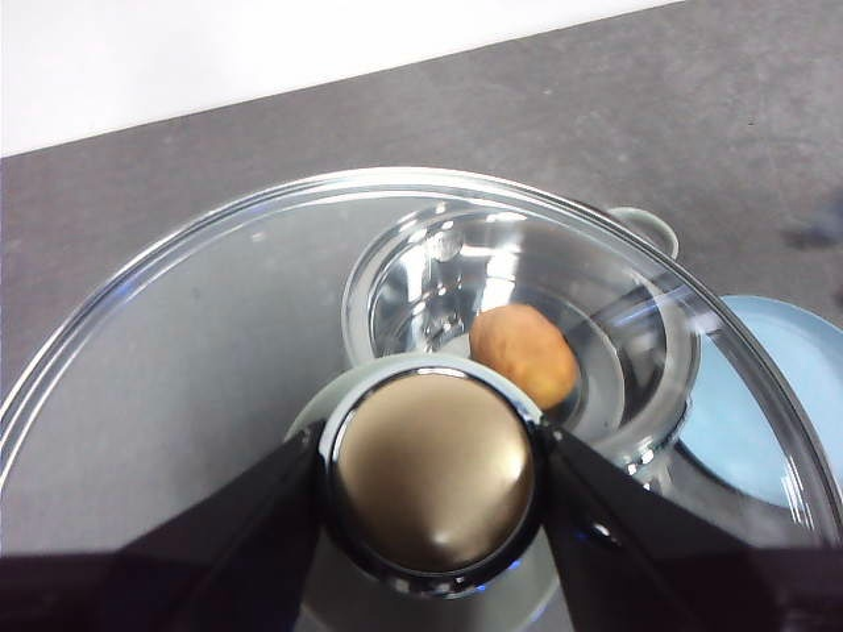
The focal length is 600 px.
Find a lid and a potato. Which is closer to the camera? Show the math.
Lid: at (182, 371), depth ≈ 52.2 cm
Potato: at (514, 339), depth ≈ 43.1 cm
Compare the depths: 43.1 < 52.2
Closer to the camera: potato
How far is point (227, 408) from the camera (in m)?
0.500
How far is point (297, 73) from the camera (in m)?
0.776
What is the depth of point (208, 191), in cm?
68.0
